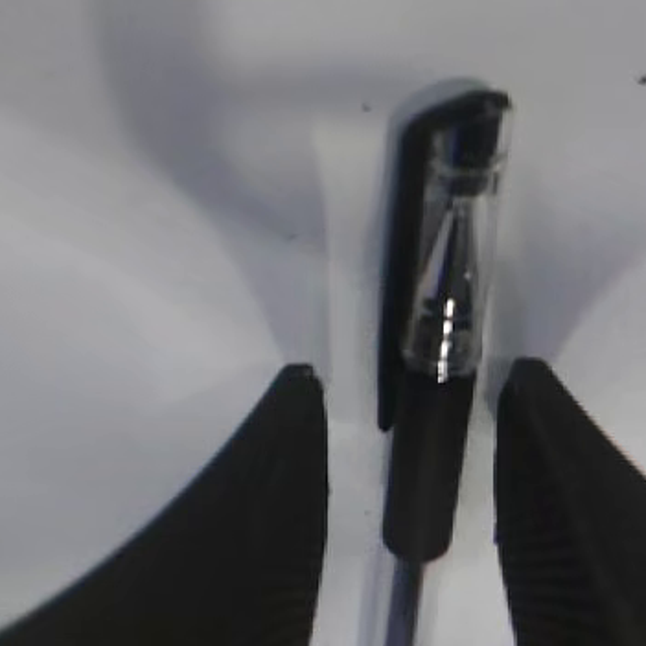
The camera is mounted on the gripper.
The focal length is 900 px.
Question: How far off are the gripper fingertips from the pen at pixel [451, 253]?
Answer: 0.9 in.

